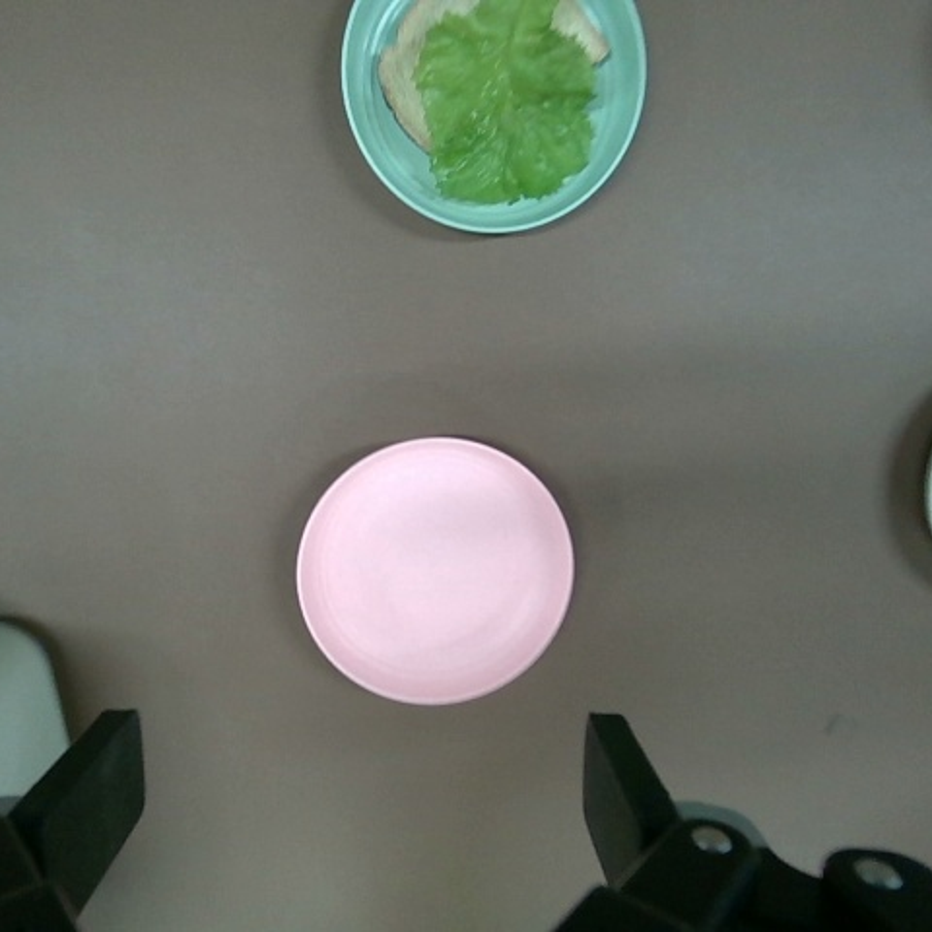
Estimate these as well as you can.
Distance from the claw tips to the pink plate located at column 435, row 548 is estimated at 15.6 inches.
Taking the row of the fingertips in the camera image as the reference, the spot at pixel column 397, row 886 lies below it.
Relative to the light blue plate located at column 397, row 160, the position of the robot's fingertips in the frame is lower.
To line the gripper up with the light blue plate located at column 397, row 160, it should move 0.0 inches right and 9.5 inches up.
